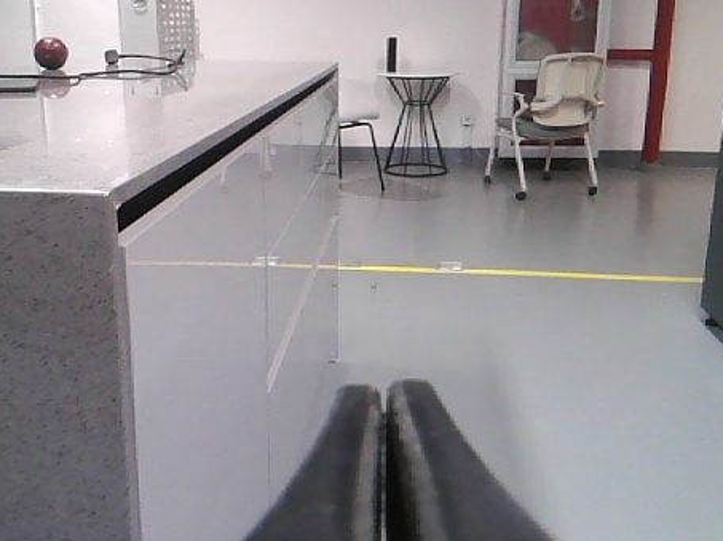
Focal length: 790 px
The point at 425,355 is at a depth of 106 inches.
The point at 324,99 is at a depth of 78 inches.
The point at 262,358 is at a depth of 49 inches.
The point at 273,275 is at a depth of 52 inches.
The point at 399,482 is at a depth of 4 inches.
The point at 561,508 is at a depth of 74 inches.
